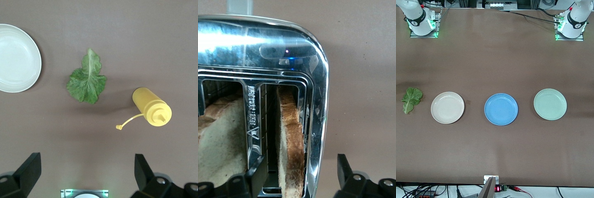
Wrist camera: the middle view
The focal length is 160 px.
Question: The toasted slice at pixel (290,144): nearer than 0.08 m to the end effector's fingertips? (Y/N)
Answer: Y.

